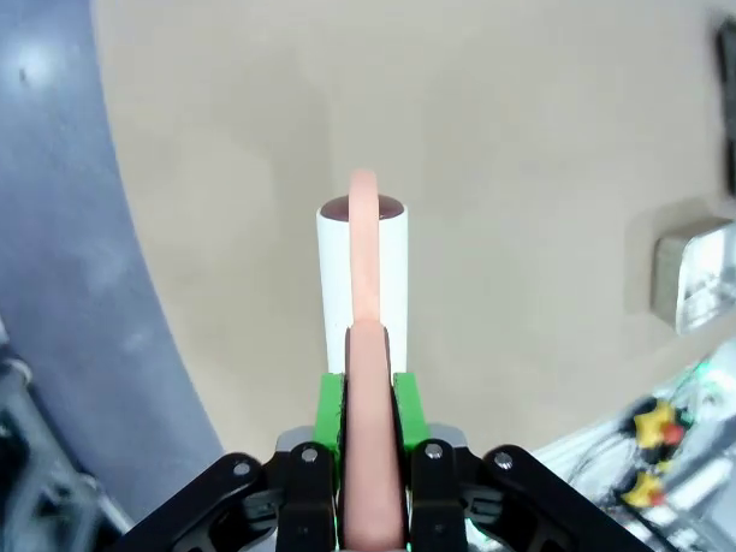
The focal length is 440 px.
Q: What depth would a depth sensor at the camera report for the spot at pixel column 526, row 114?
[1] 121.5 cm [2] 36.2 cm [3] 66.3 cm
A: [2]
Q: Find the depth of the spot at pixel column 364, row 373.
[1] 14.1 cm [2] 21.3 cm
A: [1]
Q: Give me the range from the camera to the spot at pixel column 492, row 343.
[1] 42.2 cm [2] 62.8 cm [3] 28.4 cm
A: [1]
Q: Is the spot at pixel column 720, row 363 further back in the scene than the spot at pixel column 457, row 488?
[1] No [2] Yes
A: [2]
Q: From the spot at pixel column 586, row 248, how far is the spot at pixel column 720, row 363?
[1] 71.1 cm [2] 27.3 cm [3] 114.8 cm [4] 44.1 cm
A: [1]
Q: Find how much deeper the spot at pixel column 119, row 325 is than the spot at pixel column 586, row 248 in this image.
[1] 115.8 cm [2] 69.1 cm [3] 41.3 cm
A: [2]
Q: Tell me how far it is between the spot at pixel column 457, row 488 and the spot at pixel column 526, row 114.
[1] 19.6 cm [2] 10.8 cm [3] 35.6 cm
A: [3]
